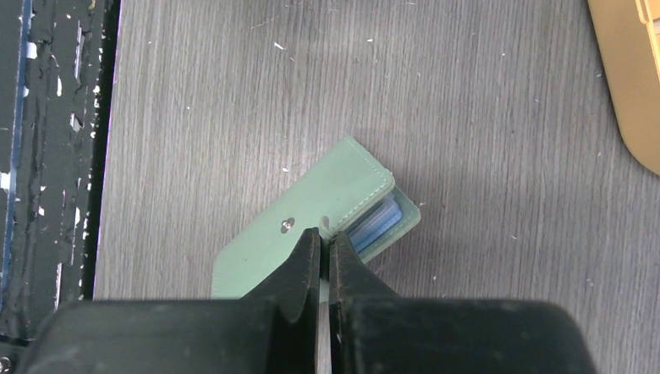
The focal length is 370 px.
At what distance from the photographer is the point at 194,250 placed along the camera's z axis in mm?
240

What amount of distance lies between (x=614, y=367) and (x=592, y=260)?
0.06 meters

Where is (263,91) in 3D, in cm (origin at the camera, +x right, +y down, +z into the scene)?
(-4.2, -6.0, 23.4)

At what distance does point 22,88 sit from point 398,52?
263 millimetres

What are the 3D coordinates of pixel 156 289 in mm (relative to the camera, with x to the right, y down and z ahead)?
(-117, 69, 244)

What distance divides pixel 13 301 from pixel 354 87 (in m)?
0.28

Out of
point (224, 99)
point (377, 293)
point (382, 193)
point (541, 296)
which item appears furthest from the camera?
point (224, 99)

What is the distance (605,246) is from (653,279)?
3.1 centimetres

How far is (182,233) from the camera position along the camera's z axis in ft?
0.79

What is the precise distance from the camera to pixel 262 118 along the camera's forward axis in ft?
0.77

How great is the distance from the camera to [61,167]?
255 millimetres

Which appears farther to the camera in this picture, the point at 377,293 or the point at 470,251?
the point at 470,251

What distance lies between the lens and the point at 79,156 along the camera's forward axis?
0.833 ft

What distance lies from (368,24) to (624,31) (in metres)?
0.13

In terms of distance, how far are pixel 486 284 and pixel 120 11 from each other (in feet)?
0.97

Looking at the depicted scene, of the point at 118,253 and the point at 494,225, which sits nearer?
the point at 494,225

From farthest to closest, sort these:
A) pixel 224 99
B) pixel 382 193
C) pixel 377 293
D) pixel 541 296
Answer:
pixel 224 99, pixel 541 296, pixel 382 193, pixel 377 293

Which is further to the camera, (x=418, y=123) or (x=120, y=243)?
(x=120, y=243)

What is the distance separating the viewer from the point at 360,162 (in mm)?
174

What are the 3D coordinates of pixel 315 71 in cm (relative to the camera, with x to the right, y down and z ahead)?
(-0.9, -7.2, 22.9)

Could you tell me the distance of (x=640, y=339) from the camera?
19.9 centimetres

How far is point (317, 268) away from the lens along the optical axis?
0.340 ft

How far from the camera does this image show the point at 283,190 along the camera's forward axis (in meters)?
0.23
